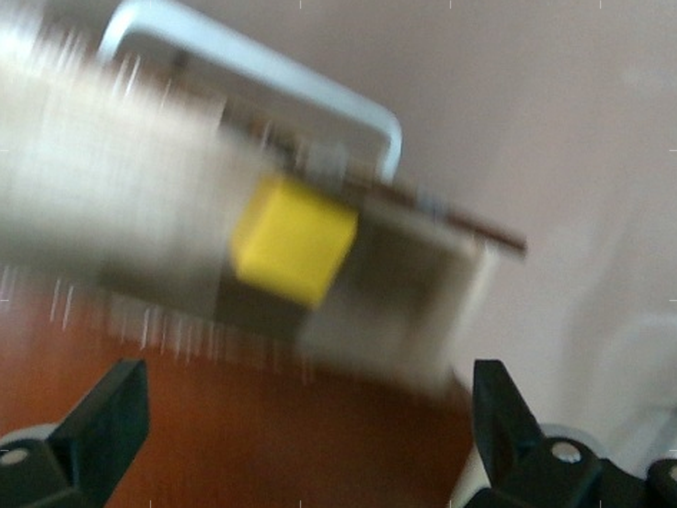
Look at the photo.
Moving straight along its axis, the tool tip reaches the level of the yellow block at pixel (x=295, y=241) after 13.2 centimetres.
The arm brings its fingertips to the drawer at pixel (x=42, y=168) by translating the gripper 13.8 centimetres left, 5.5 centimetres up and 11.0 centimetres forward.
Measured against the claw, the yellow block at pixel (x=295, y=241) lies left.
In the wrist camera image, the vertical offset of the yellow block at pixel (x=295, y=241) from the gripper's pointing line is 1.4 centimetres up.
